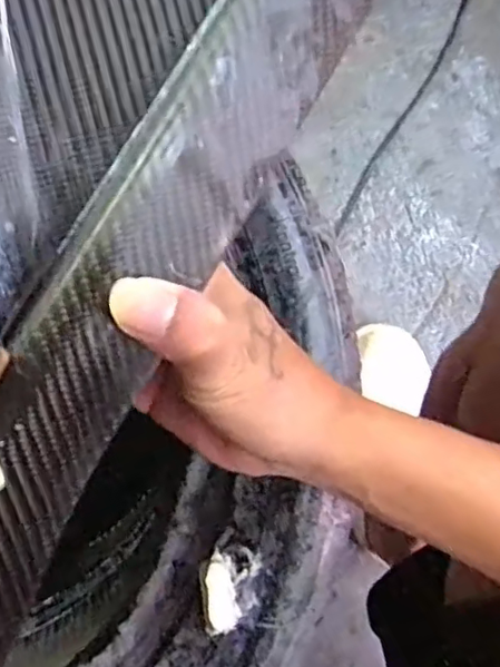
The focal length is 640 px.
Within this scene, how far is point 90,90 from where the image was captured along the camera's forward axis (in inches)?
8.29

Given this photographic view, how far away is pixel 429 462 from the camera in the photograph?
0.927 feet

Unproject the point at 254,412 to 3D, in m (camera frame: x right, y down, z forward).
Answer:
(0.001, 0.028, 0.241)

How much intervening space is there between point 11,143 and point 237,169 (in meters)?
0.075

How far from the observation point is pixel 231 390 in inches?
9.18

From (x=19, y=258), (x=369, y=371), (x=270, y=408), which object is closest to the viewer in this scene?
(x=19, y=258)

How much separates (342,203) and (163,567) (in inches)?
23.51

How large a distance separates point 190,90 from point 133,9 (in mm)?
45

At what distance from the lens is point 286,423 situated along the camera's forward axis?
249 mm

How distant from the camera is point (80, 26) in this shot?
208mm

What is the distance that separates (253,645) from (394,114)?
72.3 cm

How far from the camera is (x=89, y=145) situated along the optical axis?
0.693ft

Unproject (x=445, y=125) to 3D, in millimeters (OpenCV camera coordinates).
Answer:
(267, -290, 888)

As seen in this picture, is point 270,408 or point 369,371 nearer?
point 270,408

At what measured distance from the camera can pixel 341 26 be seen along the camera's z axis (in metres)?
0.221

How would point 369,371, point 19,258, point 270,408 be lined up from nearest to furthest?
point 19,258 < point 270,408 < point 369,371

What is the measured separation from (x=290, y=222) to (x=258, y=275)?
0.116 feet

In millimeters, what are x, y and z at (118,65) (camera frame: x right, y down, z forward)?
(-46, -93, 212)

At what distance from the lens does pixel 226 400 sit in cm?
23.5

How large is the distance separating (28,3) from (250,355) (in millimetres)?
145

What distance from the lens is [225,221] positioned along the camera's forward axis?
0.703 feet

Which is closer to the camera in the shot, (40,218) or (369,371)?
(40,218)

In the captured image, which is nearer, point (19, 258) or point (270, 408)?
point (19, 258)
